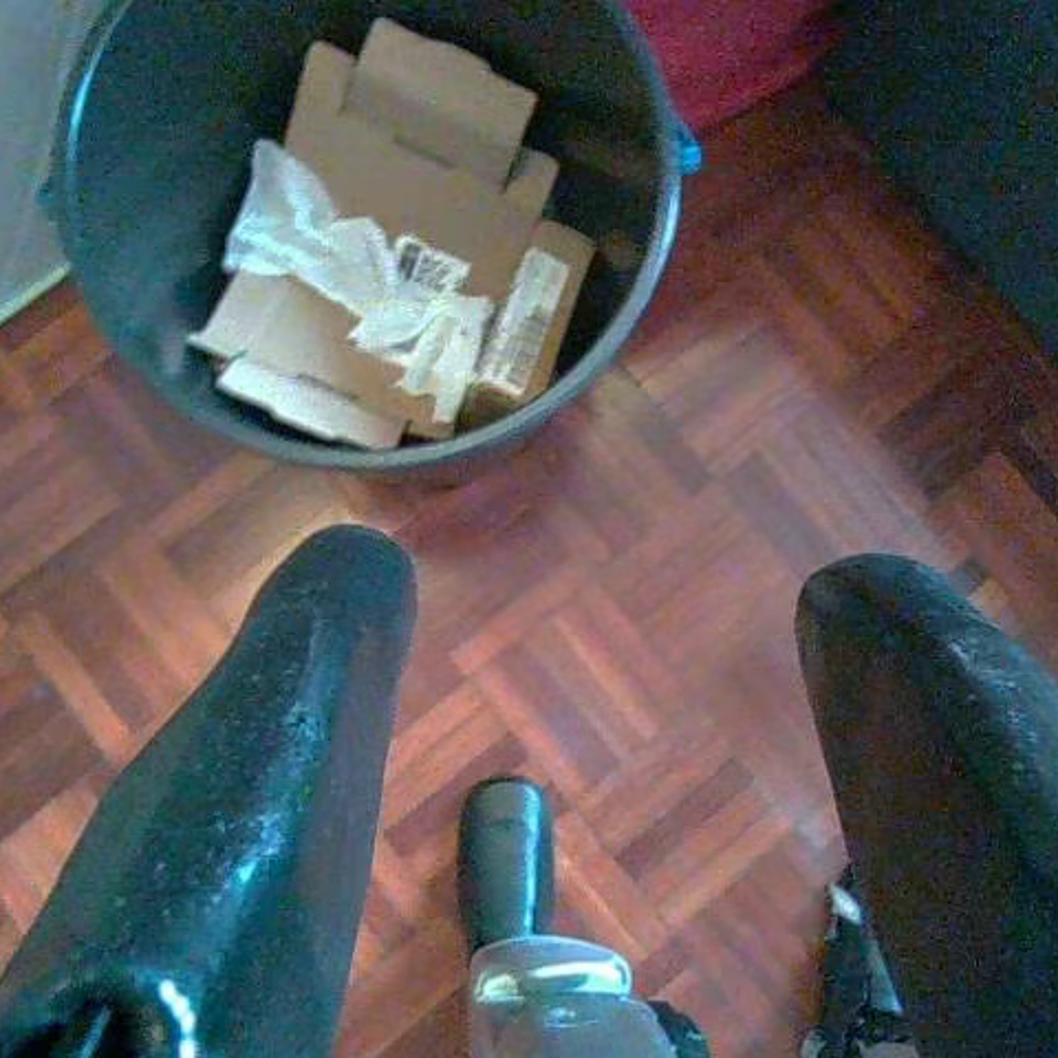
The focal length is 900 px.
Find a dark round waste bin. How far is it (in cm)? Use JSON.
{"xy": [142, 181], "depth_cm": 46.5}
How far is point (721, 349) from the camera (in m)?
0.72
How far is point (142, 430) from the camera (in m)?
0.68
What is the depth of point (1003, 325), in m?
0.73
